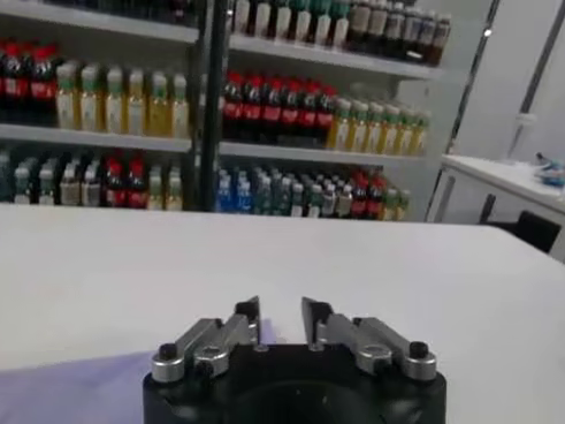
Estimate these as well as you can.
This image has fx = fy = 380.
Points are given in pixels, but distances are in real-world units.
pixel <40, 373> to pixel <285, 181> straight line: 4.1 ft.
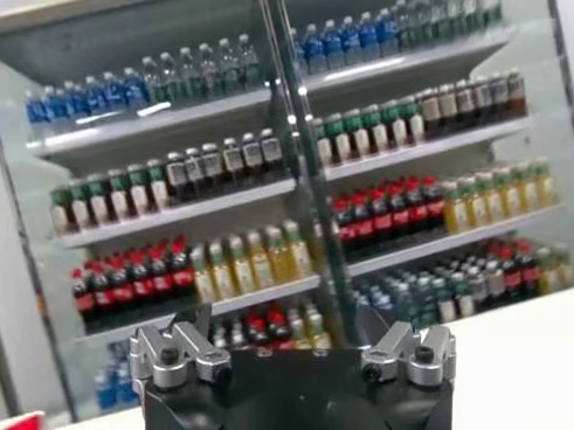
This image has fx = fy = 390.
pixel <262, 151> to pixel <138, 136> straight line: 1.5 ft.
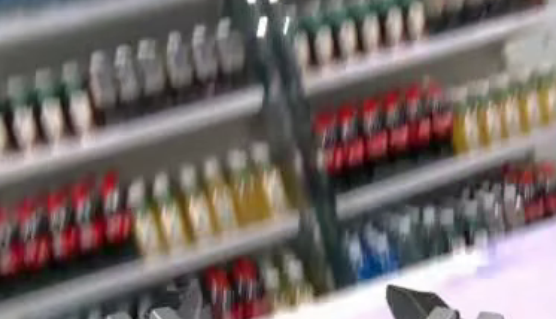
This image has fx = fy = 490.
pixel <452, 146> to pixel <459, 43> straight line: 1.0 ft.
